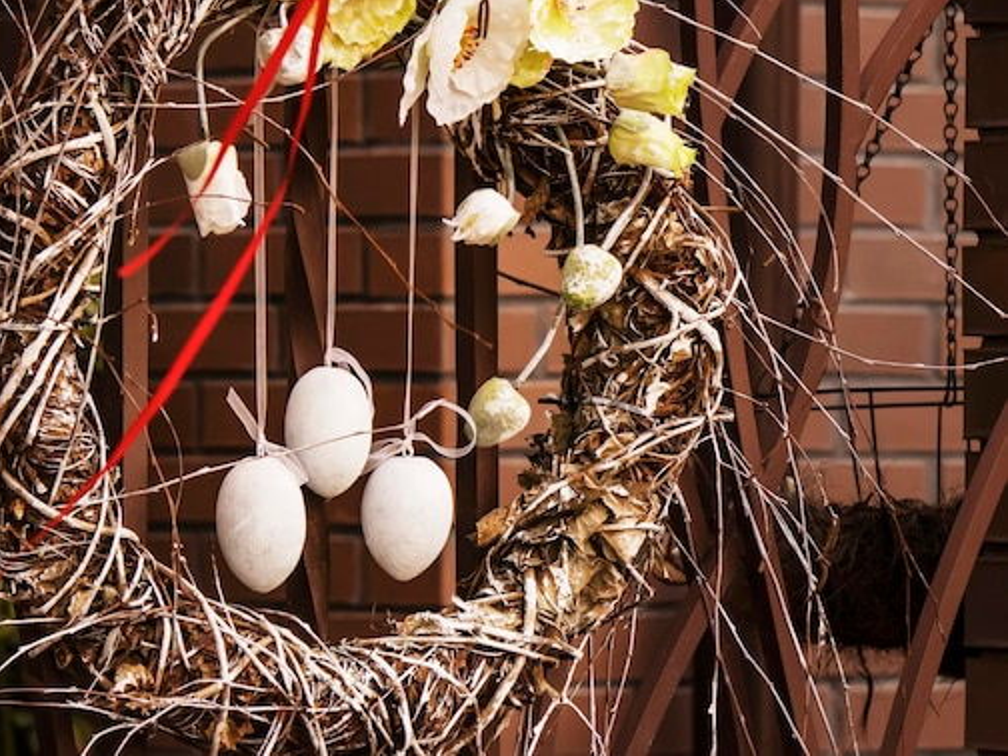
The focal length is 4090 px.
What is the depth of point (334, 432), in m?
1.957
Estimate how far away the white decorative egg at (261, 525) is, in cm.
193.5
